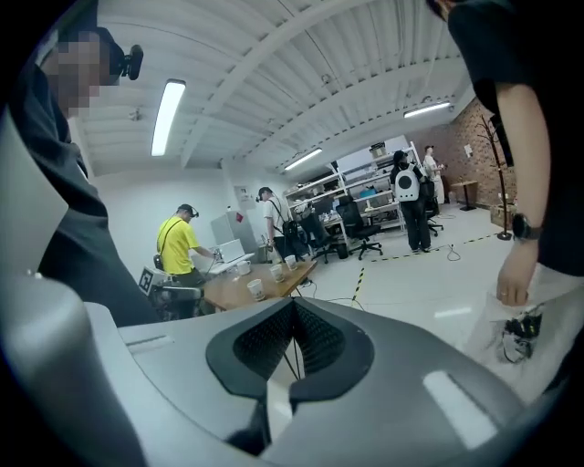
[request] Is the surface at (359, 218) in excess of 12 ft from the lens? Answer yes or no.
[reply] no
[request] If I drew a straight line from the surface at (305, 188) to the surface at (342, 256), how long would it be? In feet, please.
[reply] Best guess: 7.9 ft.
[request] Work out how far the surface at (225, 205) is from the surface at (178, 254). In feet, please.
[reply] My estimate is 6.2 ft.
[request] Tell me the distance from the viewpoint to the surface at (342, 256). In feet, please.
[reply] 8.4 ft or so.
[request] which of the surface at (239, 290) and the surface at (178, 254) does the camera see from farther away
[reply] That would be the surface at (178, 254).
